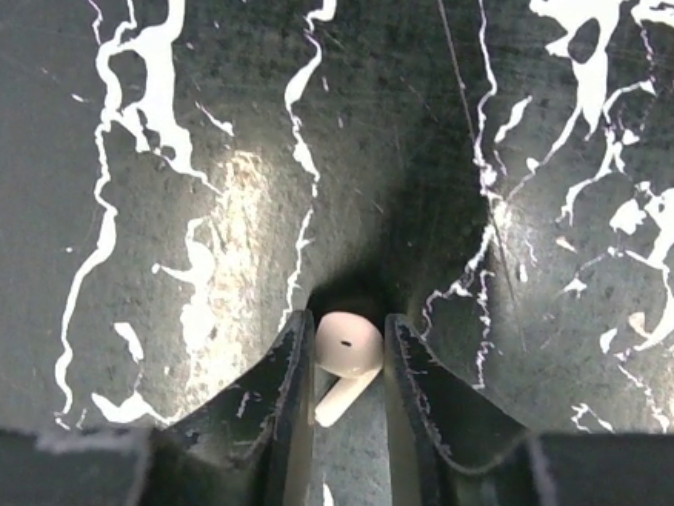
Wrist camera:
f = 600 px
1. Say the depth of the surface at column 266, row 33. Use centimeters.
Around 14.0cm.
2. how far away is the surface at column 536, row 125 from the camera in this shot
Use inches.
Roughly 5.4in from the viewpoint.
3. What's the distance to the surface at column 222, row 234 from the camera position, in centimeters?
Estimated at 15.3cm.
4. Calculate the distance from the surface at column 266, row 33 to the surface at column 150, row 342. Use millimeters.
85mm
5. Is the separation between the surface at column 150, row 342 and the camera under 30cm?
yes
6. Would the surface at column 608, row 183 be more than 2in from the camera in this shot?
yes
